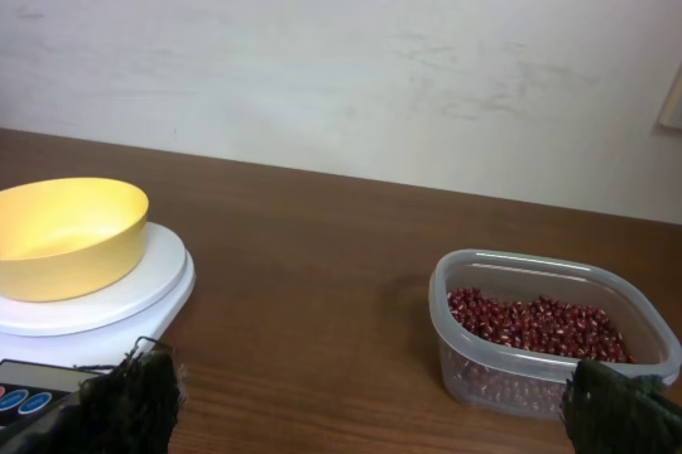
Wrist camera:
Input: Is it false that the scale at (39, 338) sits right of the photo's centre?
Output: yes
Input: Would the right arm have the shorter reach to the scale at (39, 338), if arms stood at the photo's left and right edges?
Output: no
